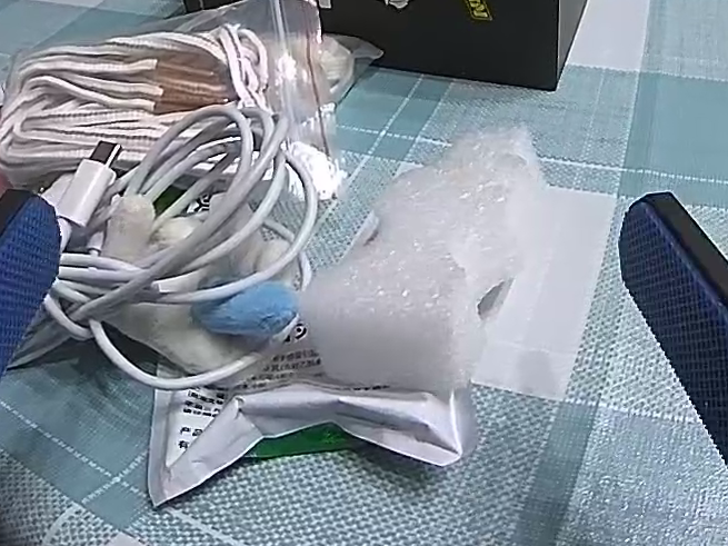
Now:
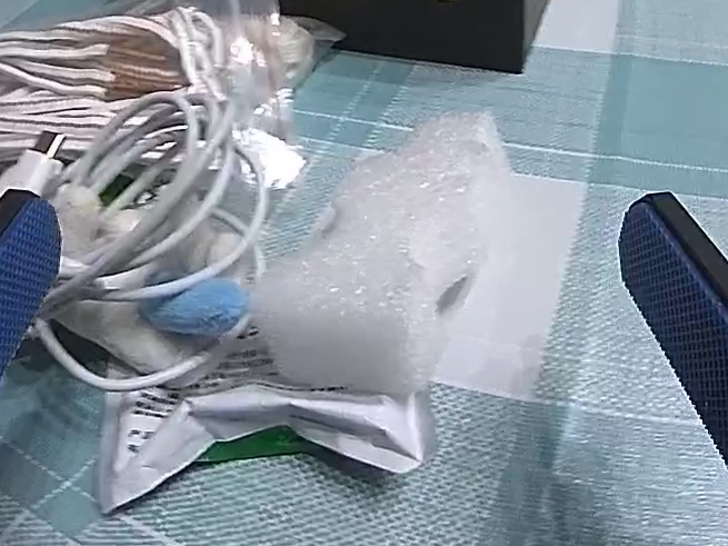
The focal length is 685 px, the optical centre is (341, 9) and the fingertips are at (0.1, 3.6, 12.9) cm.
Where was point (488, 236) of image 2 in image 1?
[524, 245]
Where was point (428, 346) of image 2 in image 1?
[469, 346]
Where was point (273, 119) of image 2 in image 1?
[317, 133]
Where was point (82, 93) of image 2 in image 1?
[131, 106]
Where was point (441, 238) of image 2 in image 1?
[480, 246]
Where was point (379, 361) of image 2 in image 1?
[422, 360]
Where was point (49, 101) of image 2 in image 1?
[99, 114]
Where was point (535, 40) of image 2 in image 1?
[567, 59]
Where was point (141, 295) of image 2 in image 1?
[194, 298]
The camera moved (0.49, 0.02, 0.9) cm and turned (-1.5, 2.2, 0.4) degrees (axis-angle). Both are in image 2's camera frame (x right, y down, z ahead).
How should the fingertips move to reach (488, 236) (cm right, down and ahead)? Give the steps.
Same point in image 1: (524, 245)
Lens distortion: too large to triangulate
Estimated depth: about 17.5 cm
Right of the camera: about 4.0 cm
Down from the camera: about 6.1 cm
Offset = (right, down, depth) - fingertips = (4.0, 6.1, 17.5) - (0.1, 3.6, 12.9) = (3.9, 2.5, 4.6) cm
Between the fingers? no
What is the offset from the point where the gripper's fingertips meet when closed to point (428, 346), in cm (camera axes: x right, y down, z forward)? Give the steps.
Same point in image 1: (469, 346)
Lens distortion: too large to triangulate
Estimated depth: about 12.7 cm
Right of the camera: about 1.8 cm
Down from the camera: about 6.9 cm
Offset = (right, down, depth) - fingertips = (1.8, 6.9, 12.7) - (0.1, 3.6, 12.9) = (1.7, 3.3, -0.2) cm
Between the fingers? no
